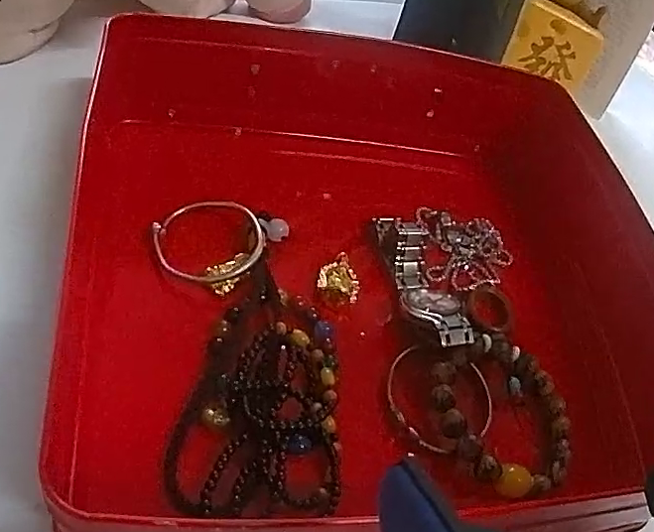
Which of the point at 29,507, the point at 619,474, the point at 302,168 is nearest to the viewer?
the point at 29,507

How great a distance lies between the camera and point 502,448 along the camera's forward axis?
24.4 cm

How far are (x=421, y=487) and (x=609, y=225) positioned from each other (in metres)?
0.23

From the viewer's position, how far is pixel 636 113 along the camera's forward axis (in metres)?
0.51

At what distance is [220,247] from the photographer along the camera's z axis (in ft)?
0.88

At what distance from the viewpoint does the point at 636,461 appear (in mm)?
249

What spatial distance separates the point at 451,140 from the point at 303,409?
20.0 centimetres

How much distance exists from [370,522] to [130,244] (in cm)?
16.6

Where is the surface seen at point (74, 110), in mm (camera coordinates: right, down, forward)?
(-131, -86, 300)

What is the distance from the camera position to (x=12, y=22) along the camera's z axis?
11.27 inches

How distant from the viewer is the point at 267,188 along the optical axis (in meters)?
0.30

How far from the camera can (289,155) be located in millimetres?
321

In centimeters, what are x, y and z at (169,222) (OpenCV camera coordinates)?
(-7.0, -2.0, 26.5)

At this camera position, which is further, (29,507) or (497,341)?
(497,341)

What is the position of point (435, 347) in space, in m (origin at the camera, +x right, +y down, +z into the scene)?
(0.047, 0.033, 0.256)

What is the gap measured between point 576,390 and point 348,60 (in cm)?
19.5

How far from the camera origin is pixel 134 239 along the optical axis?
0.26 m

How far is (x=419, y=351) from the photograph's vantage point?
0.856 feet

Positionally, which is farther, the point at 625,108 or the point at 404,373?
the point at 625,108

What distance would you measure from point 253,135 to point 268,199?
47 mm

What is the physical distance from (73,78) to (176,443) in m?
0.23

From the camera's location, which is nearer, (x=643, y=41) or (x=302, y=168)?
(x=302, y=168)

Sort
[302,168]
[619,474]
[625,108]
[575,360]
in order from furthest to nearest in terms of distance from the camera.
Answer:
[625,108], [302,168], [575,360], [619,474]
